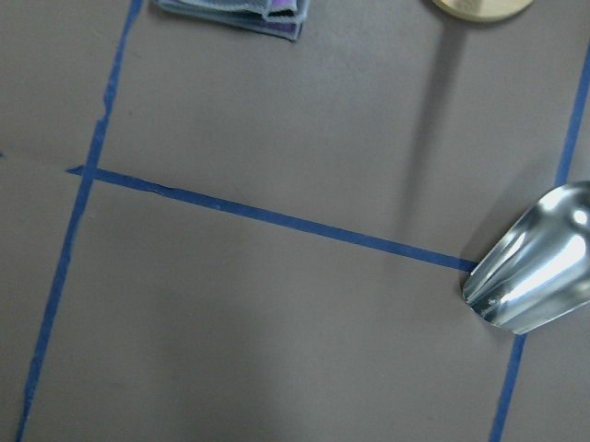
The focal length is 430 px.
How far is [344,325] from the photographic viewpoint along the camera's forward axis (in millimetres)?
371

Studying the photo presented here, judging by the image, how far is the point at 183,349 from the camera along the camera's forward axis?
0.366m

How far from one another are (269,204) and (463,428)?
10.27 inches

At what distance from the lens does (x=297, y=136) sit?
0.370 metres

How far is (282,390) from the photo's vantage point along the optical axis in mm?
369

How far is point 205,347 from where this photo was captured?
36.7cm

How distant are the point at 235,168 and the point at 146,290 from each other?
0.129 meters

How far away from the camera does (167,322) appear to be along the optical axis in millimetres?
365

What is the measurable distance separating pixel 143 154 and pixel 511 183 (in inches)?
12.67

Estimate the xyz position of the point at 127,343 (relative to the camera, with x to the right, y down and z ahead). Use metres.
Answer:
(-0.144, 0.106, 0.364)

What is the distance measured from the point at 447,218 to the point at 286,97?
0.580ft

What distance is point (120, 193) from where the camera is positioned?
364mm

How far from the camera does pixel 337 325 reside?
37.1 cm

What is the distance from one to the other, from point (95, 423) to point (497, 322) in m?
0.354

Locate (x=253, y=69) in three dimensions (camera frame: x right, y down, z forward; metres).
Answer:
(-0.037, -0.130, 0.369)

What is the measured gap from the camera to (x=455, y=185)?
37.5cm

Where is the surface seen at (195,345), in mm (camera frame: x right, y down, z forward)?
(-86, 109, 366)

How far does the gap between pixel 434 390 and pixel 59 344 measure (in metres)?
0.326
